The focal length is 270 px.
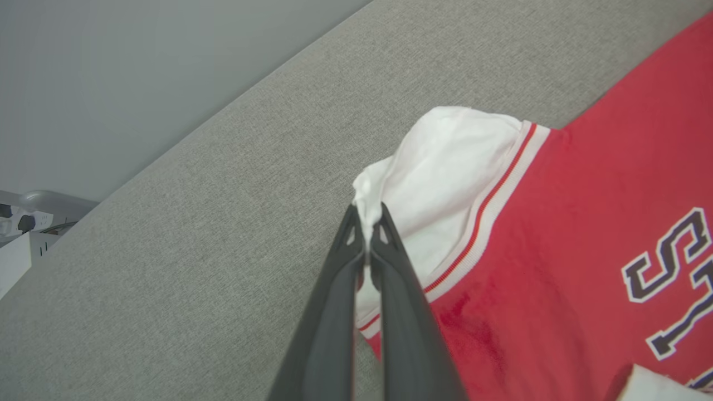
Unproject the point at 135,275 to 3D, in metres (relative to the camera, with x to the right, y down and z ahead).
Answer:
(-0.164, 0.063, 0.197)

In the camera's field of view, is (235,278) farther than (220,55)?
No

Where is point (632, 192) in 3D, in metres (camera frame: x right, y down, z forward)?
(0.174, 0.001, 0.163)

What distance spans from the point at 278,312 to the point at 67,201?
527mm

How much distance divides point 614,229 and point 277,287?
212 mm

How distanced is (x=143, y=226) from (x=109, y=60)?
255 mm

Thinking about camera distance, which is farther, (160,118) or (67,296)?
(160,118)

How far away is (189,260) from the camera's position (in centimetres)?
19.3

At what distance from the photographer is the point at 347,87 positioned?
0.717 ft

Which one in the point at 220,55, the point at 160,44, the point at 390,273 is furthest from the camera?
the point at 220,55

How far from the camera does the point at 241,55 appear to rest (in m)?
0.41

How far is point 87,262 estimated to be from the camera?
212 mm

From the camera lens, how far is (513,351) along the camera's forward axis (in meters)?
0.15

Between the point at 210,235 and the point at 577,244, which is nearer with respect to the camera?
the point at 577,244

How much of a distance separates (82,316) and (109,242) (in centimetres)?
5.7

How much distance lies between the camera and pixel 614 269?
153 mm

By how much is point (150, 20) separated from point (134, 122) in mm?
163

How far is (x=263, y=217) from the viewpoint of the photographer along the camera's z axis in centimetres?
19.2

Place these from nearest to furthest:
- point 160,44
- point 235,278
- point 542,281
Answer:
point 542,281 < point 235,278 < point 160,44

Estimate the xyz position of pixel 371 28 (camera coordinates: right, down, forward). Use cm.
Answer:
(1.4, -14.6, 24.1)

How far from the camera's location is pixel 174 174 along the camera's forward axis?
0.22m

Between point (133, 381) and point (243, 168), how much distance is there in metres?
0.16

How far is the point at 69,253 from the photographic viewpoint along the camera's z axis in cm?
22.1
